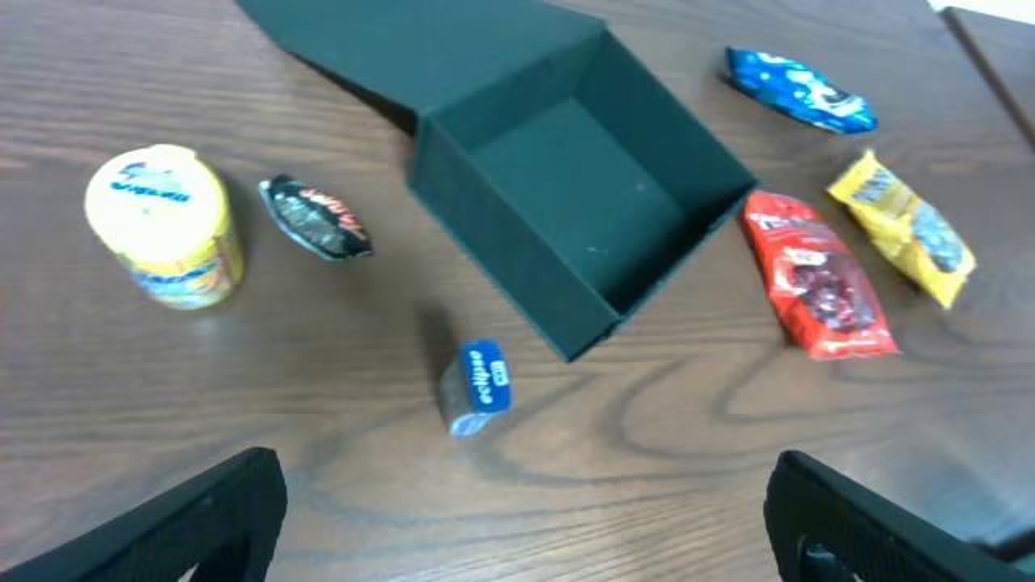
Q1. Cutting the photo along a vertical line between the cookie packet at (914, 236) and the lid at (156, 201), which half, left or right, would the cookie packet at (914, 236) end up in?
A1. Right.

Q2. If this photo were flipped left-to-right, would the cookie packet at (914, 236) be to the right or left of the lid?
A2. Left.

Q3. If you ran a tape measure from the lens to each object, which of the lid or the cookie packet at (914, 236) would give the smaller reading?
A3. The lid.

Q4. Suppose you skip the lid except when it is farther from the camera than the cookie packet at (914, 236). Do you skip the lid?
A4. Yes.

